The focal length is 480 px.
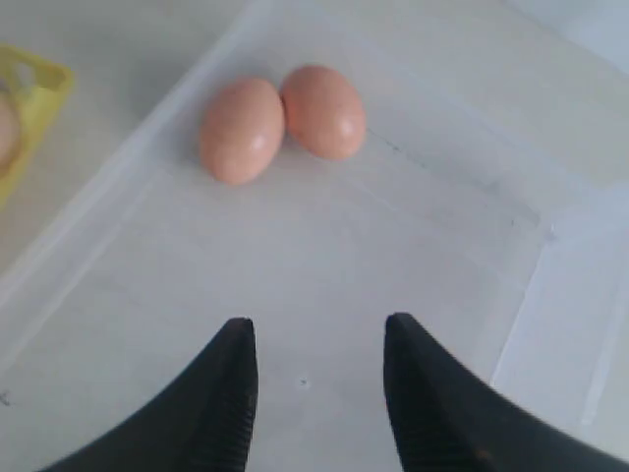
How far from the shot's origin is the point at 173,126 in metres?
0.284

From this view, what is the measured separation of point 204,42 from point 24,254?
0.162m

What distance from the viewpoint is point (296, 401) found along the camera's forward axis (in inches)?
10.04

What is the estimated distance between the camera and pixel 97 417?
229 millimetres

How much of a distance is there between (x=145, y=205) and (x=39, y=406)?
0.353 feet

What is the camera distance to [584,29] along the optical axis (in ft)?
1.234

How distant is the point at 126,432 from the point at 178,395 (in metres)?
0.012

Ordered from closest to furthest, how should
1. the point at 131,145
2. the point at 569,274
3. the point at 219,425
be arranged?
the point at 219,425
the point at 131,145
the point at 569,274

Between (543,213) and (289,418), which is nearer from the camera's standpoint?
(289,418)

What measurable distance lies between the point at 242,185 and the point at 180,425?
21.8 centimetres

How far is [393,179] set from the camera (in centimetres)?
31.3

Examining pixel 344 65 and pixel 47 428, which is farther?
pixel 344 65

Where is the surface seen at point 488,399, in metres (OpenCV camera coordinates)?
(0.028, 0.030, 0.079)

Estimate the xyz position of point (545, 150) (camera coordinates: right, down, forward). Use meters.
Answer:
(0.169, -0.048, 0.355)

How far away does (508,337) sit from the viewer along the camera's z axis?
0.300 meters

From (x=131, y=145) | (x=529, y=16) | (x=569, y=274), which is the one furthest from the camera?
(x=529, y=16)

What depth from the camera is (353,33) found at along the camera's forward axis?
34.1 centimetres

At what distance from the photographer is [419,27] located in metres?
0.359

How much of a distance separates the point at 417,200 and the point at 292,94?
0.350 feet

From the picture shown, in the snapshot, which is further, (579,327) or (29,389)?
(579,327)

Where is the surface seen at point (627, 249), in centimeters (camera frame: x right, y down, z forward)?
(22.3, 2.3, 34.6)

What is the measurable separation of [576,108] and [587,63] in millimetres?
45

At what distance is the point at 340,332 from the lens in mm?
272
